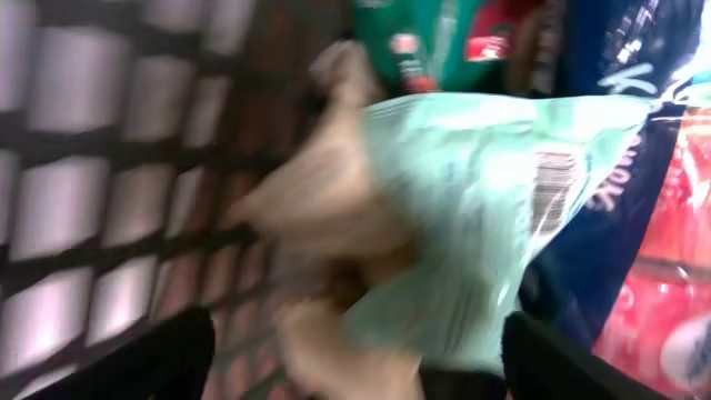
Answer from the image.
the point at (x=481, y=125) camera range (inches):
4.7
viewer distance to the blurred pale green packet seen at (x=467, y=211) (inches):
4.6
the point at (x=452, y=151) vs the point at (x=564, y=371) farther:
point at (x=452, y=151)
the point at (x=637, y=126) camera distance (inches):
4.4
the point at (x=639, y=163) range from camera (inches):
4.6
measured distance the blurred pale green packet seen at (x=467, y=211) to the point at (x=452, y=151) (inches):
0.8
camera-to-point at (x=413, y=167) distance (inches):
4.8
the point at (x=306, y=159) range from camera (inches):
5.3
